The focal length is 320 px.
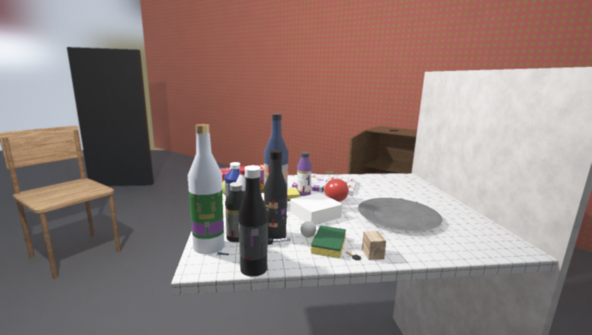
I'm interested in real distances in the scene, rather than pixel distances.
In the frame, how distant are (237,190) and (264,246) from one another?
17.9cm

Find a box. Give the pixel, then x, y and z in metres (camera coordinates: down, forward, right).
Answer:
[315,209], at (0.120, 0.912, 0.057)

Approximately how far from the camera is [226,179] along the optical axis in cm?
99.3

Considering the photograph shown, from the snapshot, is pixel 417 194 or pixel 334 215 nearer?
pixel 334 215

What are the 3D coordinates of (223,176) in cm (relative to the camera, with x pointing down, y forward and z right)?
(3.1, 113.6, -26.2)

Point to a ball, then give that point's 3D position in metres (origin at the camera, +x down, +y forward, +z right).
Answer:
[308, 229], at (0.160, 0.818, 0.032)

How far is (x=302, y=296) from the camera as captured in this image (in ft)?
5.960

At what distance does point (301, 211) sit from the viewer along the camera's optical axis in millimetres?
938

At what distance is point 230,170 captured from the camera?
99.9 centimetres

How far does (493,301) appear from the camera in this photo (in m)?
0.972

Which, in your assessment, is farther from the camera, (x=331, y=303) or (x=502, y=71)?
(x=331, y=303)

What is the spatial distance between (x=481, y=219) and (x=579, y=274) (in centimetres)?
181.1

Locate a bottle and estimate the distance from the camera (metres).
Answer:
(206, 197), 0.710 metres

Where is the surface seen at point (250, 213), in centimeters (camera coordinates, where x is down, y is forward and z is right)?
(9.3, 63.1, -9.0)

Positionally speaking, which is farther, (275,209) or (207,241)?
(275,209)

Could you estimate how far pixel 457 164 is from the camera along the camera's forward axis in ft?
3.717

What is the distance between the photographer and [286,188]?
798 mm

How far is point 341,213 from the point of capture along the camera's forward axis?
0.960m

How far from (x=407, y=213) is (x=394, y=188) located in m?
0.255

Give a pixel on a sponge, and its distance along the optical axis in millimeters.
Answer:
(328, 241), 768 millimeters

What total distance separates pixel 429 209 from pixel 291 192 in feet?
1.486
